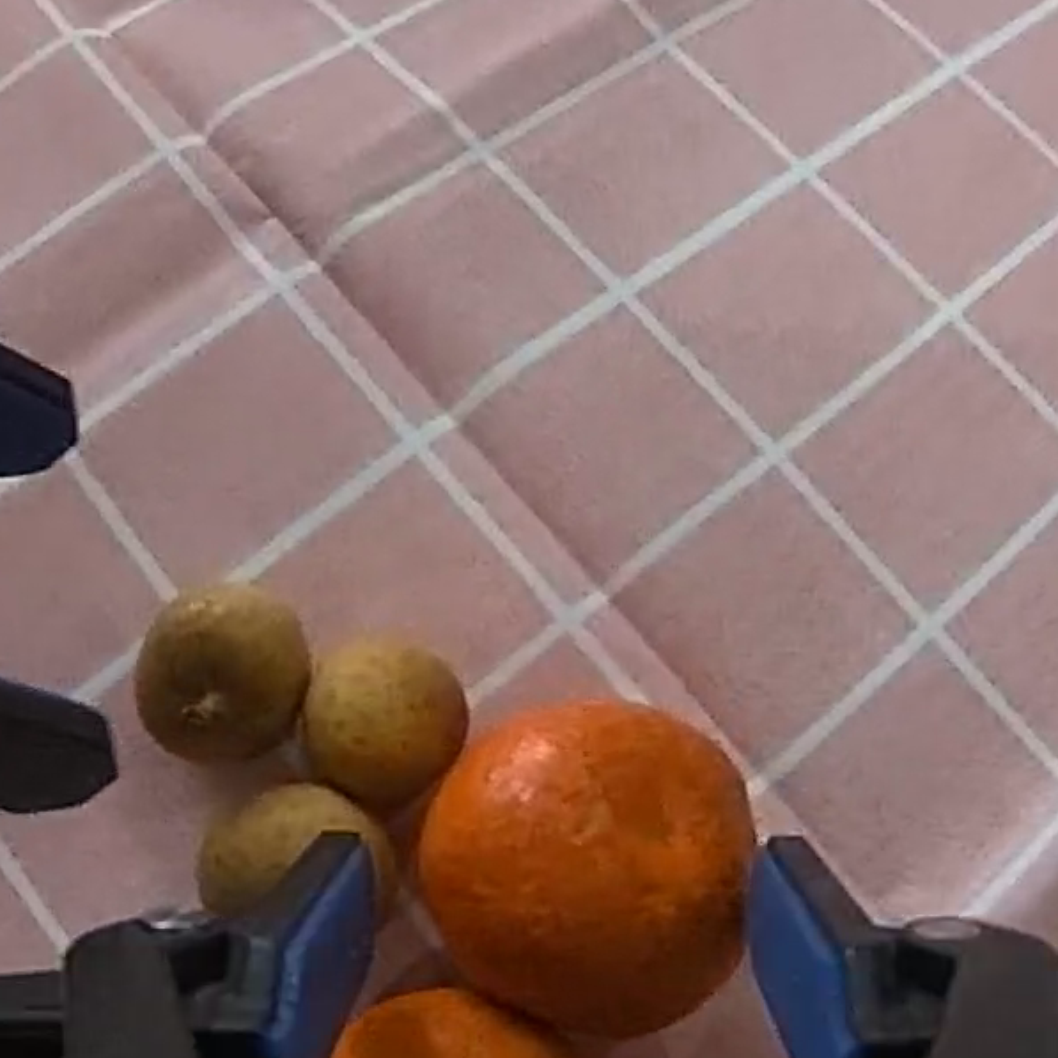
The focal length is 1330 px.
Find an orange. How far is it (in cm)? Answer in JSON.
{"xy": [585, 855], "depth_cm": 15.1}
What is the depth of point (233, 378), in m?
0.217
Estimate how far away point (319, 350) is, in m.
0.219
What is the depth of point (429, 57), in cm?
24.2
